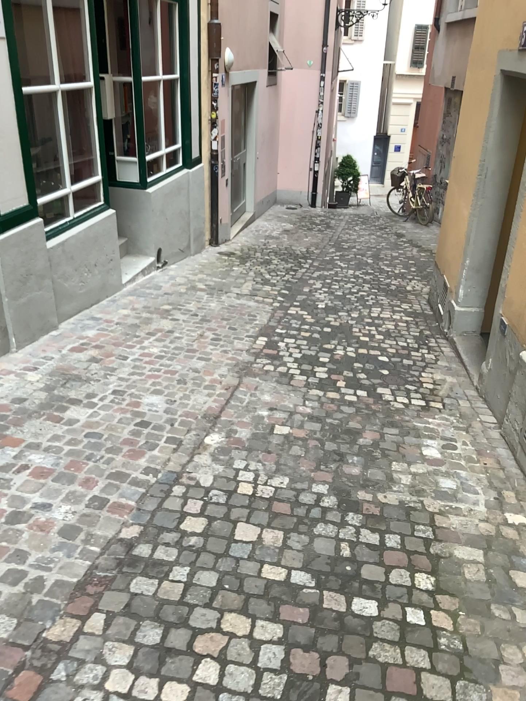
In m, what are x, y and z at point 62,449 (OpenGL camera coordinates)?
(-0.98, -0.49, -2.87)

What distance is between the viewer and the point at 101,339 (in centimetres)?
422

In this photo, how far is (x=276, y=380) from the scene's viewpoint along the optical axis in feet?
12.6

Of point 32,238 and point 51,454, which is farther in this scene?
point 32,238

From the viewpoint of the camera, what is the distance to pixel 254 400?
3578 millimetres

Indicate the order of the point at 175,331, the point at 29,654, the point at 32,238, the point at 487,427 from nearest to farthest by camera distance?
1. the point at 29,654
2. the point at 487,427
3. the point at 32,238
4. the point at 175,331

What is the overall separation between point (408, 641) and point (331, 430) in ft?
4.78

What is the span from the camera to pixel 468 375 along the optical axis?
13.7 feet

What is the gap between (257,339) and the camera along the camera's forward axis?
4460 millimetres

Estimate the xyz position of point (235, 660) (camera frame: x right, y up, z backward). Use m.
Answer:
(-0.08, -0.95, -1.81)

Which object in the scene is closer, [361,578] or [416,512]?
[361,578]

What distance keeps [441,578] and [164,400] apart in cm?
187

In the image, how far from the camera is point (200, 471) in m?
2.84

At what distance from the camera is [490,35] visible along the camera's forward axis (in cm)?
411

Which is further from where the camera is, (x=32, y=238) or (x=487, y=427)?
(x=32, y=238)

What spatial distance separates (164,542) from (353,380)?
1.98 meters

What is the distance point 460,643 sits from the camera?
1.95 m

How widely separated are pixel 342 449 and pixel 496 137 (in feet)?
8.77

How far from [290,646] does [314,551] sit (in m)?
0.51

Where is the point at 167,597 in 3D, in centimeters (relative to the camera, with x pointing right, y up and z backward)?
(-34, -87, -206)

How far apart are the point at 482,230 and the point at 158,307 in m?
2.66

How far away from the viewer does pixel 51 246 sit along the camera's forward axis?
4.28 metres

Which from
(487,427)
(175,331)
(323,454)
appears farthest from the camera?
(175,331)
